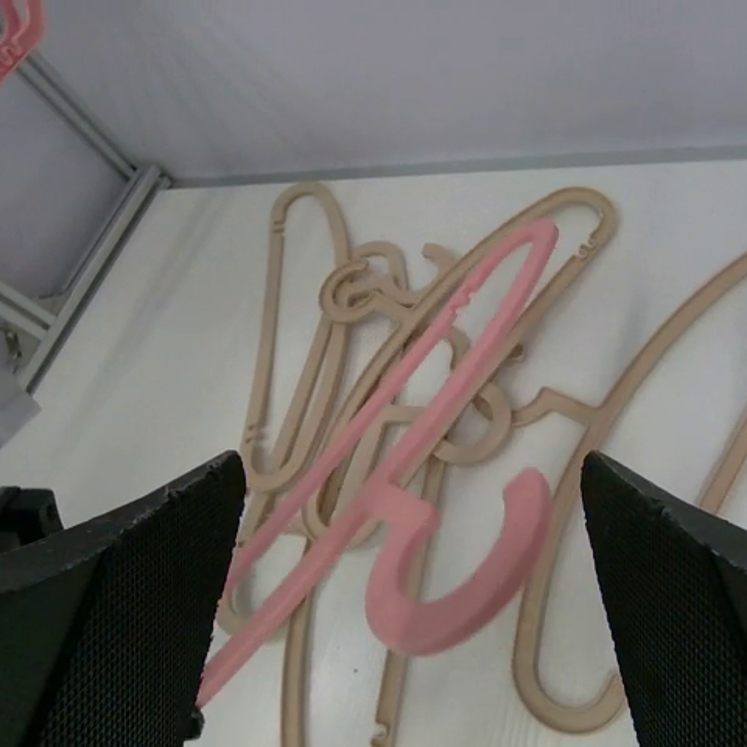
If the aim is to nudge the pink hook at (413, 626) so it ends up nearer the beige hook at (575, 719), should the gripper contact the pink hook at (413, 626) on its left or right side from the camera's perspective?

left

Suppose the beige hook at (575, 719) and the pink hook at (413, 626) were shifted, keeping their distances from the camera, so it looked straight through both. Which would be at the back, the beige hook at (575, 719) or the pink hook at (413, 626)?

the beige hook

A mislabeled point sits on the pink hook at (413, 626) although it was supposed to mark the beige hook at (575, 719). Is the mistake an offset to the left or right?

left

